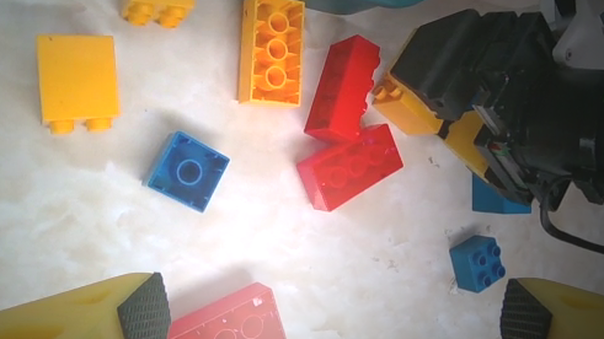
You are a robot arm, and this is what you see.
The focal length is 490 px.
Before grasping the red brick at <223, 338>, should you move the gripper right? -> Nope.
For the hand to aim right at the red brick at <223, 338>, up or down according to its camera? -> Down.
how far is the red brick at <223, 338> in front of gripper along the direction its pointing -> 0.108 m.
